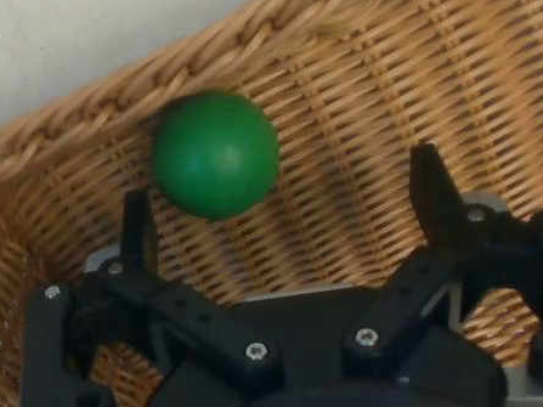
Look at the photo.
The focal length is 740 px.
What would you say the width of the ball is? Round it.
The breadth of the ball is about 0.04 m.
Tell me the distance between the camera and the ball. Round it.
The distance between the camera and the ball comes out to 0.24 m.
